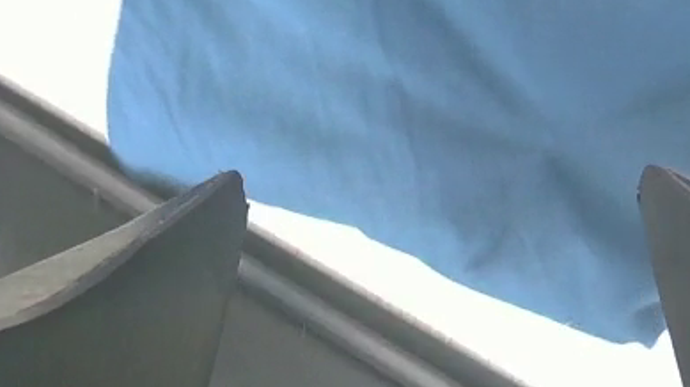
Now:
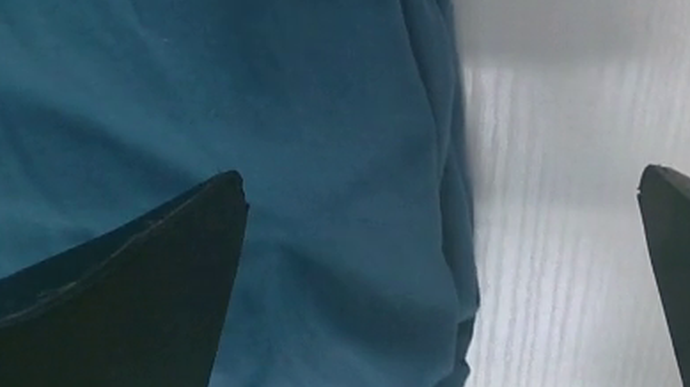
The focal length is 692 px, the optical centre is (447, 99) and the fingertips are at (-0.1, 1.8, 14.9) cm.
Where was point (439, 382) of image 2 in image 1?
[646, 307]
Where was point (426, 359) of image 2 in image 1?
[645, 278]
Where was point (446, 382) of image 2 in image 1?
[652, 308]
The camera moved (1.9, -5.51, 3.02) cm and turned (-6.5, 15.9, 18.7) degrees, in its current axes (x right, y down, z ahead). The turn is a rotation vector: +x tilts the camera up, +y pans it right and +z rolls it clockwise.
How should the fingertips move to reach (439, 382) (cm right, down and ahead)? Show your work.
Same point in image 1: (646, 307)
Lens distortion: small
With the camera's turn undone = (646, 307) rotated by (6.5, -15.9, -18.7) degrees = (489, 178)
Disparity in y = 178 - 382 = -204 px
Pixels from centre = 178 - 99 = 79 px
Depth = (focal length × move down - pixels from centre × move ahead) / disparity = (692 × (-5.51) - 79 × 3.02) / (-204) = (-3812.92 - 238.58) / (-204) = -4051.5 / (-204) = 19.9 cm
Right of the camera = (x - centre x) × depth / focal length = (439 - 447) × 19.9 / 692 = -0.2 cm
Down from the camera = (y - centre y) × depth / focal length = (382 - 99) × 19.9 / 692 = 8.1 cm
Offset = (right, down, depth) - fingertips = (-0.2, 8.1, 19.9) - (-0.1, 1.8, 14.9) = (-0.1, 6.3, 5.0) cm
Would the fingertips close on that exact spot? no
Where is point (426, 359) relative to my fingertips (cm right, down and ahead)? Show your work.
Same point in image 1: (645, 278)
Lens distortion: small
With the camera's turn undone = (645, 278) rotated by (6.5, -15.9, -18.7) degrees = (480, 153)
Disparity in y = 153 - 359 = -206 px
Pixels from centre = 153 - 99 = 54 px
Depth = (focal length × move down - pixels from centre × move ahead) / disparity = (692 × (-5.51) - 54 × 3.02) / (-206) = (-3812.92 - 163.08) / (-206) = -3976 / (-206) = 19.3 cm
Right of the camera = (x - centre x) × depth / focal length = (426 - 447) × 19.3 / 692 = -0.6 cm
Down from the camera = (y - centre y) × depth / focal length = (359 - 99) × 19.3 / 692 = 7.3 cm
Offset = (right, down, depth) - fingertips = (-0.6, 7.3, 19.3) - (-0.1, 1.8, 14.9) = (-0.5, 5.5, 4.4) cm
Would the fingertips close on that exact spot? no
